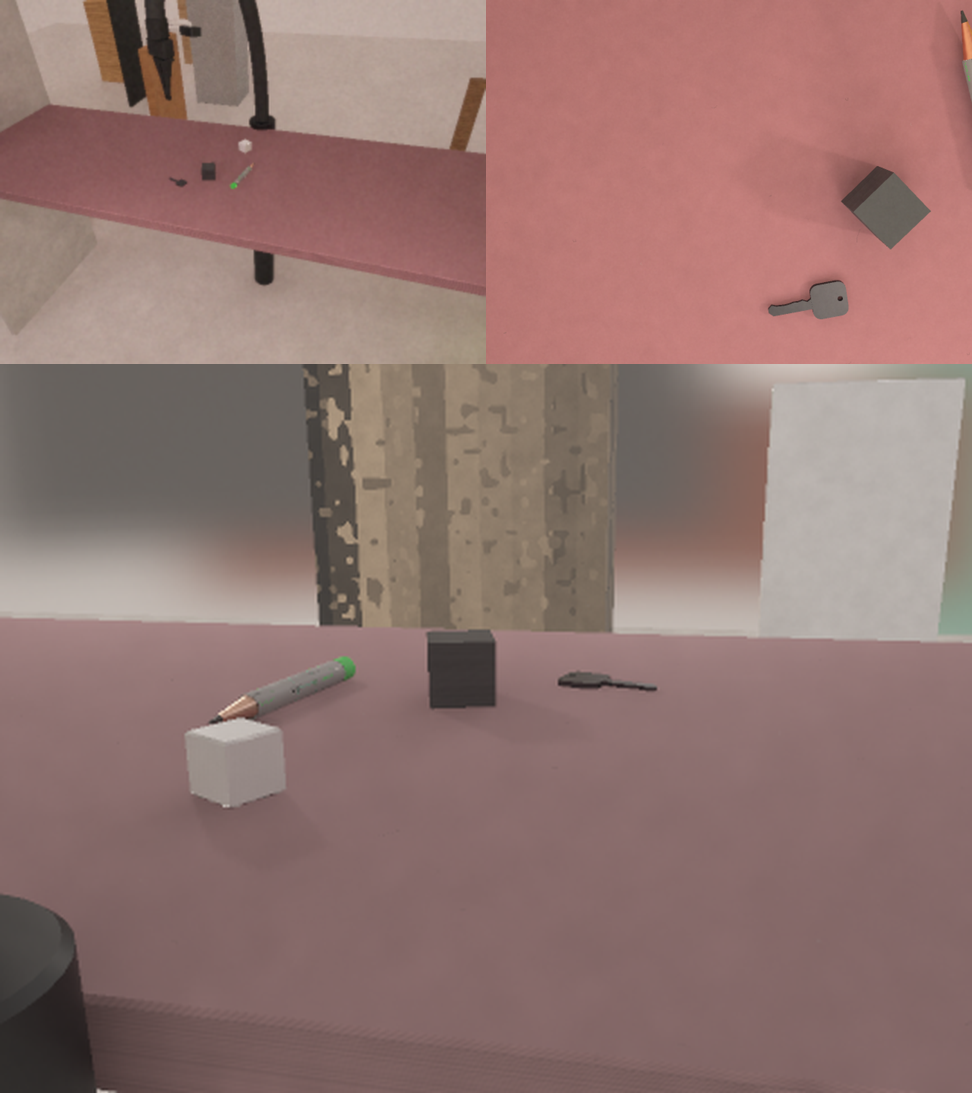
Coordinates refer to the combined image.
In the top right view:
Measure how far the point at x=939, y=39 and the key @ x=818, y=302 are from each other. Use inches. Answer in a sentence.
The actual distance between the point at x=939, y=39 and the key @ x=818, y=302 is close to 8.1 in.
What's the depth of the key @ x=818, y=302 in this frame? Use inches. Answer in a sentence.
The distance from the camera to the key @ x=818, y=302 is 14.4 in.
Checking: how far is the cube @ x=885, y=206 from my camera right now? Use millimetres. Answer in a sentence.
Relative to the camera, the cube @ x=885, y=206 sits at a depth of 321 mm.
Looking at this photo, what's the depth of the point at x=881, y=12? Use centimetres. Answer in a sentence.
The point at x=881, y=12 sits 33.8 cm from the camera.
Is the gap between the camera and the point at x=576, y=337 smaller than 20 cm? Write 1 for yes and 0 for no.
0
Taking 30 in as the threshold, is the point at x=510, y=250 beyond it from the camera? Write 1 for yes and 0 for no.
0
